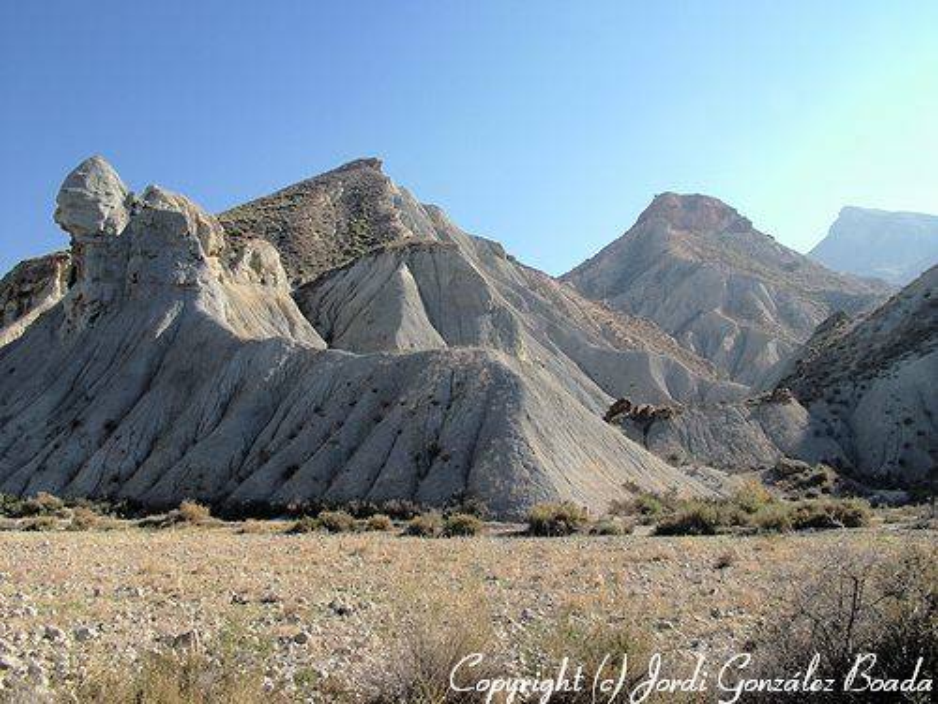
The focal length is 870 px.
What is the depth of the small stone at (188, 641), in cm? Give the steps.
Endpoints: (172, 640), (201, 640)
Physical span ≈ 31.1 cm
Apparent span = 201 − 172 = 29 px
Depth = focal length × physical span / apparent span = 870 × 31.1 / 29 = 933.0 cm
